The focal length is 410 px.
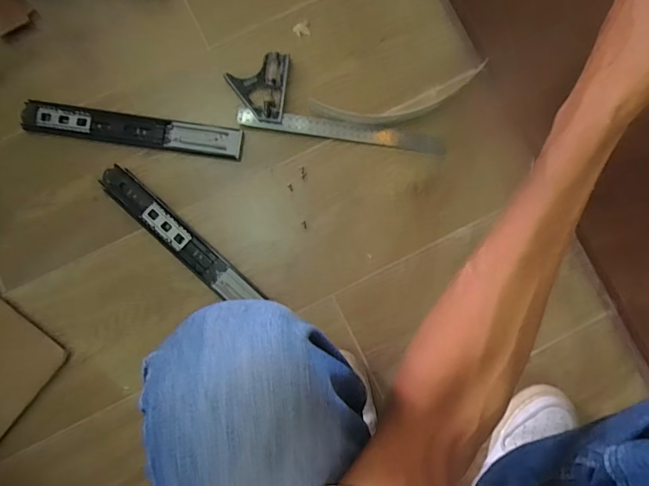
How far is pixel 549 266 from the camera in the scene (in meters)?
0.258

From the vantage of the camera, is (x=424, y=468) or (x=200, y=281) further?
(x=200, y=281)

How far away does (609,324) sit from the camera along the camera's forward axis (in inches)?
22.01

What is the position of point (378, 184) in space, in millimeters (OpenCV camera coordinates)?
(79, -85, 601)

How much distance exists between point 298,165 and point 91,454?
19.50 inches

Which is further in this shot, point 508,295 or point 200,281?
point 200,281

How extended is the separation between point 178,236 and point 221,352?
414 mm

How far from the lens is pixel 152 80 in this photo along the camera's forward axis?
0.623 meters

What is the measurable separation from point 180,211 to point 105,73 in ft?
0.816

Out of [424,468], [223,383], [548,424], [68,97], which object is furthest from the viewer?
[68,97]

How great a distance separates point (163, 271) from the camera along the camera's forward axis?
578 mm

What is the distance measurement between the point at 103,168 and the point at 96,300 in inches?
7.48

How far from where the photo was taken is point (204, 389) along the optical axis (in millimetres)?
193

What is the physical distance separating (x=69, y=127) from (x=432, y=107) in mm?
533

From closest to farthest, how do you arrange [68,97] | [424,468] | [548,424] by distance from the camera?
[424,468], [548,424], [68,97]

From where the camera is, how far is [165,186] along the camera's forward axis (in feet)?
1.953

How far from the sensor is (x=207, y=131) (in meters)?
0.600

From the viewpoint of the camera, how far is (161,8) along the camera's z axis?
2.092ft

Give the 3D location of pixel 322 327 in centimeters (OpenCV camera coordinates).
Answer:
(-0.3, 11.8, 57.6)

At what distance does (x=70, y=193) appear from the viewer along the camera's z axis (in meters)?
0.600

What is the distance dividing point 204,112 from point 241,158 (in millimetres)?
90

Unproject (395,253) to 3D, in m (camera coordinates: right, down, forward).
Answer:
(0.104, 0.015, 0.601)

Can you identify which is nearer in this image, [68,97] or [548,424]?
[548,424]
